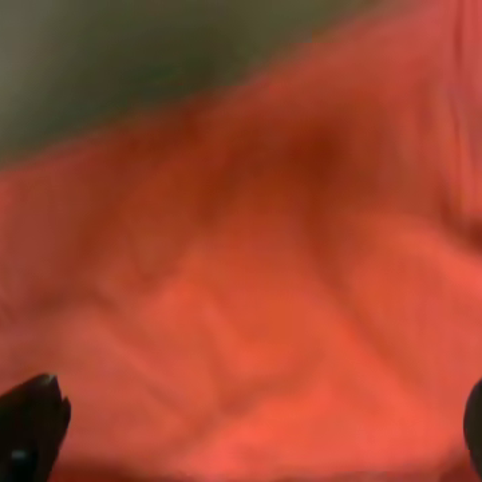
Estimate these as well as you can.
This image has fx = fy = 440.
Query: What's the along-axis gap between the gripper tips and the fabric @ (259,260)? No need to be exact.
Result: 5 in.
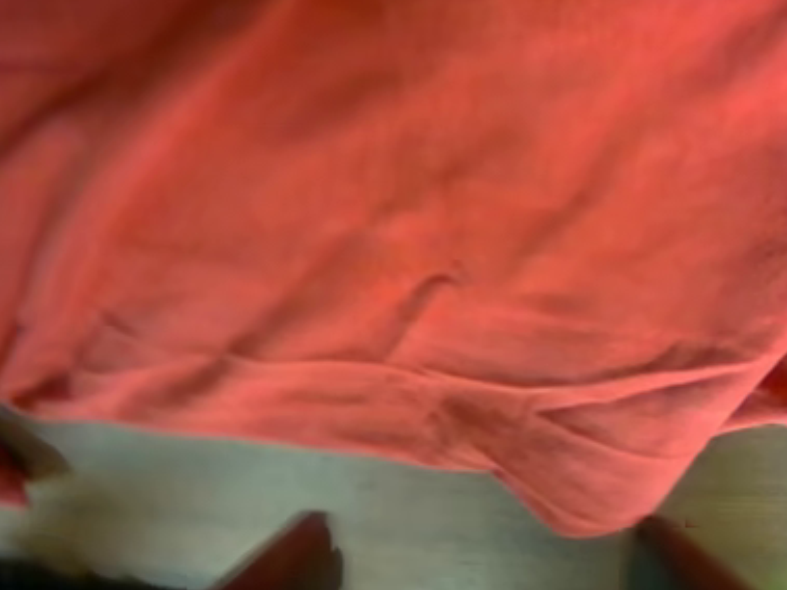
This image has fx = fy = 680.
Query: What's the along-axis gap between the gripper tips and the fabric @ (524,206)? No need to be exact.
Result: 4 in.
